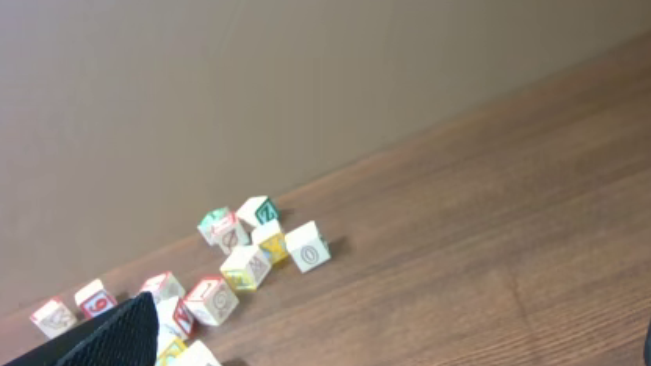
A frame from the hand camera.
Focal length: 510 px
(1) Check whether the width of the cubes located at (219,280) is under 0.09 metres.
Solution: Yes
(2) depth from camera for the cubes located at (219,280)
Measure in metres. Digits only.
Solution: 0.461
